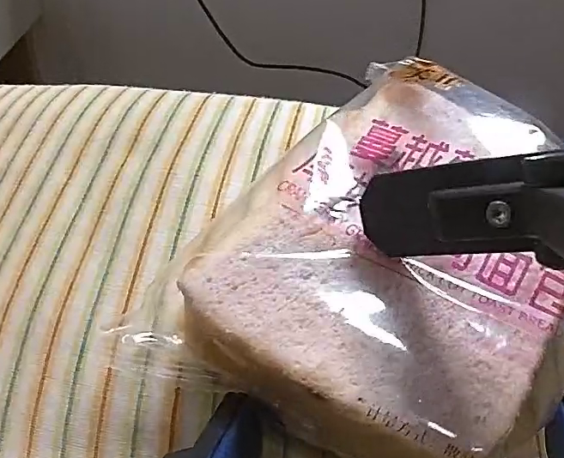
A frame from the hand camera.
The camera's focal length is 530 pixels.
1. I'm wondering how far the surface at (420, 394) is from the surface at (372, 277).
2.8 centimeters
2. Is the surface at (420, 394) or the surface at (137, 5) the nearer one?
the surface at (420, 394)
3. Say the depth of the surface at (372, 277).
11.6 centimeters
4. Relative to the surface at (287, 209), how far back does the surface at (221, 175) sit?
4.6 centimeters
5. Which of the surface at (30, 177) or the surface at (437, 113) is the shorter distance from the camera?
the surface at (437, 113)
